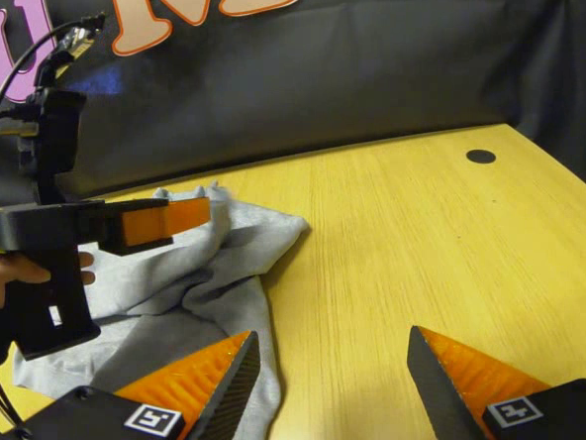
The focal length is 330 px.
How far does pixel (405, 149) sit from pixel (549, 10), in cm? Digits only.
57.3
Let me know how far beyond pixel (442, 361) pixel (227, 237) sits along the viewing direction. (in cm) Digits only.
32.2
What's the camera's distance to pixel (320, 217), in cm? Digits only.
47.8
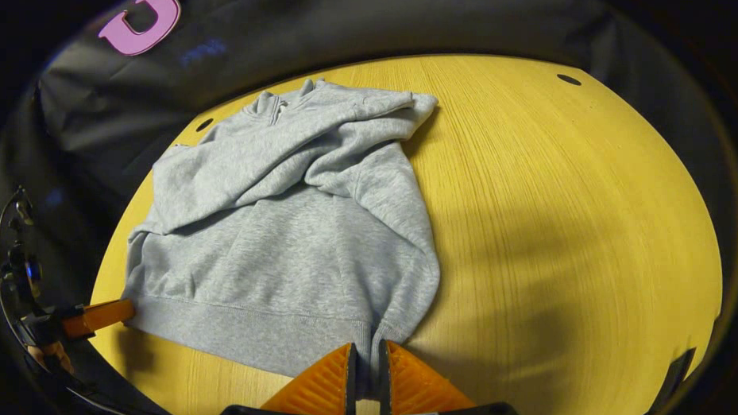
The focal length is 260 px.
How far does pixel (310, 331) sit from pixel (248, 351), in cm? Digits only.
6.1
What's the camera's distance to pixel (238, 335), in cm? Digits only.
16.7
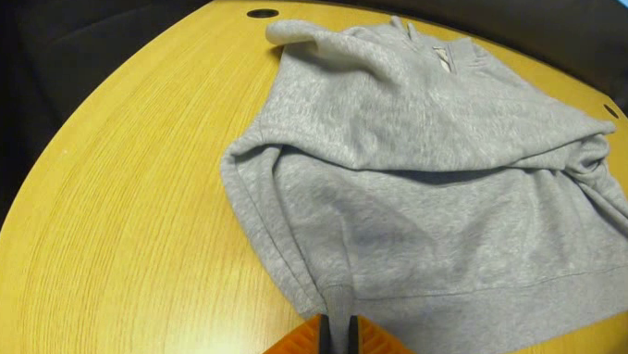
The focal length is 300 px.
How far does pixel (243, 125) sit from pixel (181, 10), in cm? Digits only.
42.3
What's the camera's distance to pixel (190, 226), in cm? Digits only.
17.2
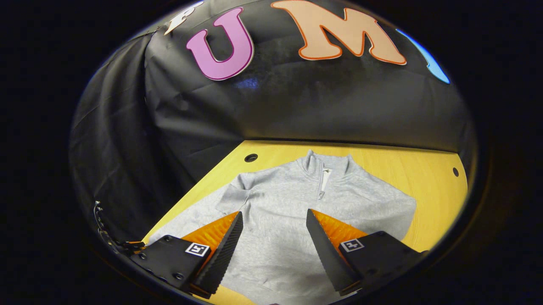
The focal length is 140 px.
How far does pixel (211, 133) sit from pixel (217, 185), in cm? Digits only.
31.1
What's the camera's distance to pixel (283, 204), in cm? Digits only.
30.0
